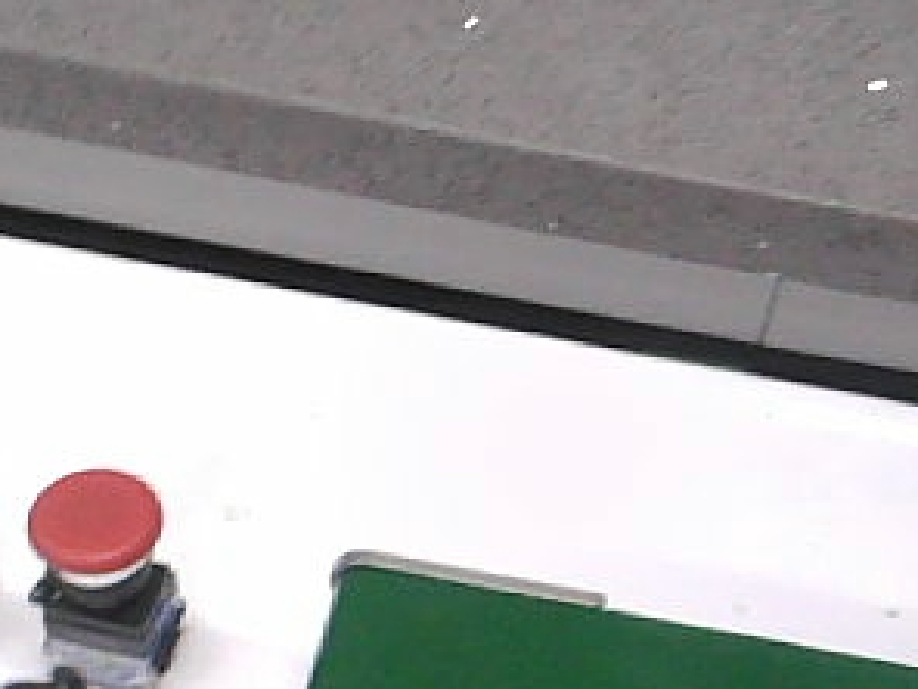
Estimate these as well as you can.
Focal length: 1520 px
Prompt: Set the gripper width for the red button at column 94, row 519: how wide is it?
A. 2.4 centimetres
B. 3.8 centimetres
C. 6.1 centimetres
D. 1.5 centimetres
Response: B

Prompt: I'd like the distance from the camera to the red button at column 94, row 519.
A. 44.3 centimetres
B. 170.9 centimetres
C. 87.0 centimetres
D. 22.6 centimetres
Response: A

